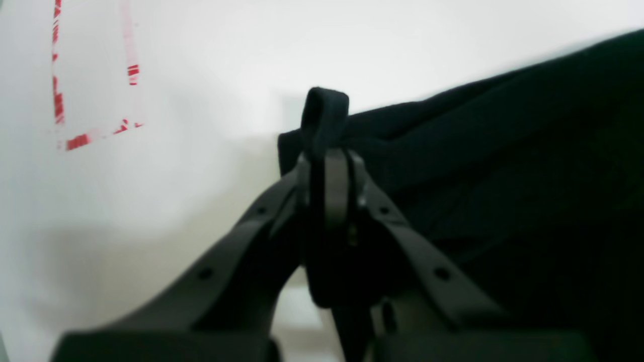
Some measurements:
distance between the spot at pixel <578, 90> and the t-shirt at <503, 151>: 3.7 cm
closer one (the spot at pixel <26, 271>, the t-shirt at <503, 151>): The t-shirt at <503, 151>
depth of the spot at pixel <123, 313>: 17.2 cm
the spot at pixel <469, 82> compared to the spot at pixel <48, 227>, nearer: The spot at pixel <469, 82>
